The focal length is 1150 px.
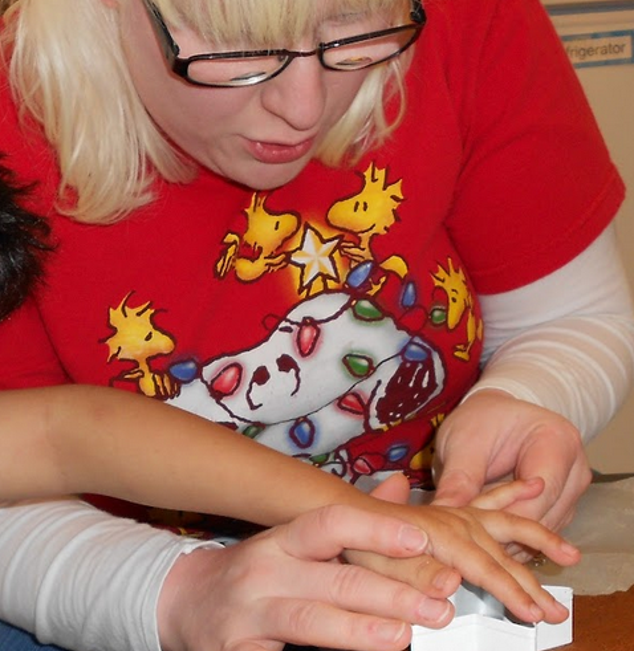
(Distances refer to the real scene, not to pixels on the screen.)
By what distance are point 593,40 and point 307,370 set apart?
4.86ft

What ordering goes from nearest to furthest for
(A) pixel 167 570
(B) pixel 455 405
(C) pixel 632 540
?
(A) pixel 167 570 < (C) pixel 632 540 < (B) pixel 455 405

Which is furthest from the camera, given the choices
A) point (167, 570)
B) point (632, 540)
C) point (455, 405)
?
point (455, 405)

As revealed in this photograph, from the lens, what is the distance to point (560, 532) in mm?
955

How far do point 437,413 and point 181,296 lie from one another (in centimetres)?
29

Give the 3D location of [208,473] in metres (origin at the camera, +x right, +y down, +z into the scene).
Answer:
(-0.08, 0.10, 0.81)

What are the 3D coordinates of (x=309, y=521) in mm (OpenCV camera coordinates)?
(-4, 120, 706)

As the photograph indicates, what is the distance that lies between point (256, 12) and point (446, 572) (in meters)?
0.37

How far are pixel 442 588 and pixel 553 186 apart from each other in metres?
0.47

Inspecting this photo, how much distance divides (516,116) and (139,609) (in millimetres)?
546

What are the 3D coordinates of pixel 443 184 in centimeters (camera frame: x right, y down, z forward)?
(11, -12, 101)

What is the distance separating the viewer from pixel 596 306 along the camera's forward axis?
42.3 inches

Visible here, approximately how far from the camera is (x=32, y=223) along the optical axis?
88 centimetres

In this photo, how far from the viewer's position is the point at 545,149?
1039 mm

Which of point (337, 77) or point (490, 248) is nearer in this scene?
point (337, 77)

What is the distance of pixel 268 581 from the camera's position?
0.71 metres

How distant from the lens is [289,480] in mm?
797

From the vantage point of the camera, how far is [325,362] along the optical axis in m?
0.99

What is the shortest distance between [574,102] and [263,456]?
1.57 feet

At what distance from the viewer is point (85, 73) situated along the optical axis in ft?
2.89

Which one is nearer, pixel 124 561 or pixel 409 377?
pixel 124 561

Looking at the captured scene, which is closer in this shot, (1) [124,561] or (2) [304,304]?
(1) [124,561]

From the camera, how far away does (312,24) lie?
763mm
